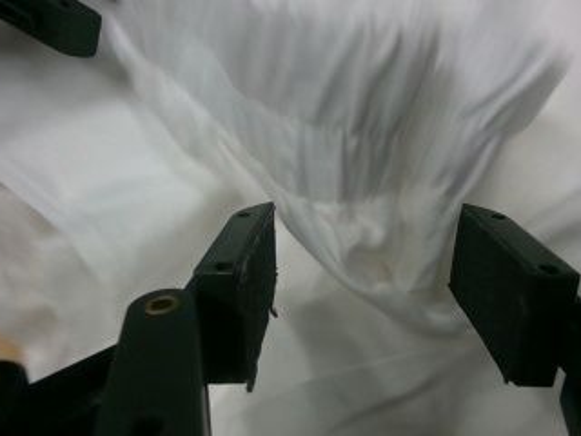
In this image, the depth of point (196, 215) is roughly 188 millimetres.
Point (115, 253) sits 185 millimetres from the camera.
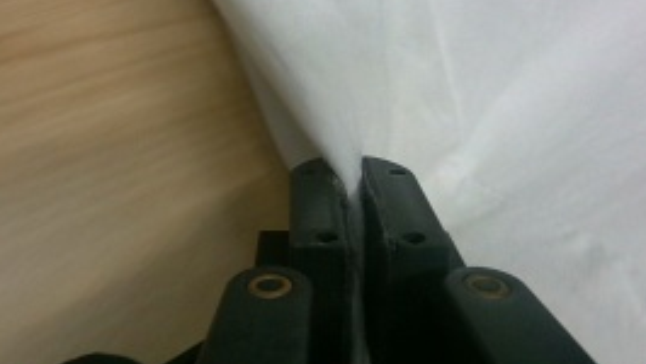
In this image, the depth of point (346, 197) is roughly 96 millimetres.
Point (295, 285) sits 72 millimetres from the camera.
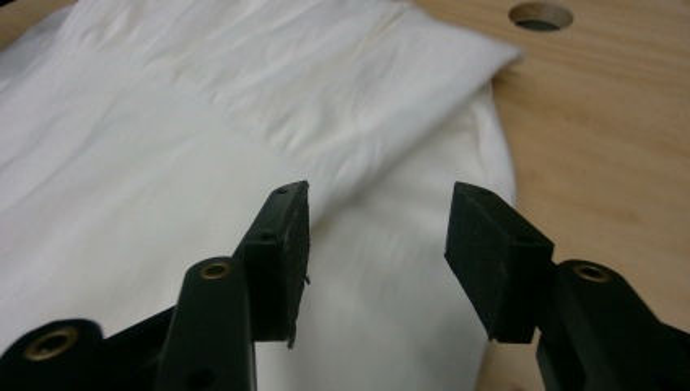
In this image, the depth of point (612, 339) is roughly 53 millimetres.
Point (643, 38) sits 263 millimetres from the camera.
